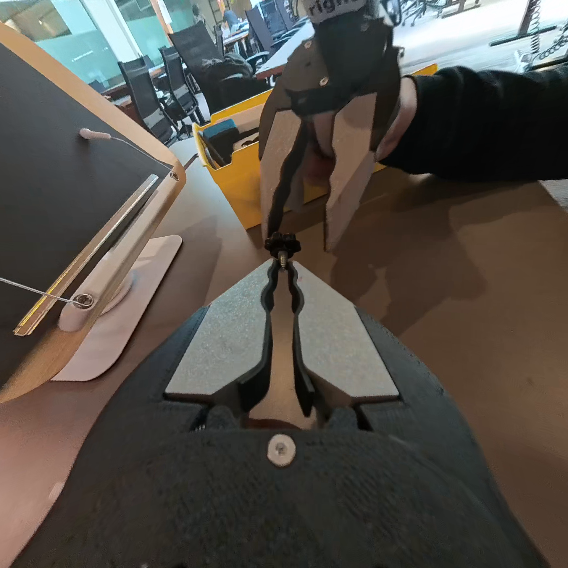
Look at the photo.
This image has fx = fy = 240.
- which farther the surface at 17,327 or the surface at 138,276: the surface at 138,276
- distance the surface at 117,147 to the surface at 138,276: 16.0 centimetres
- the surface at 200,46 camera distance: 174.0 centimetres
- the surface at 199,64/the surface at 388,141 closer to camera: the surface at 388,141
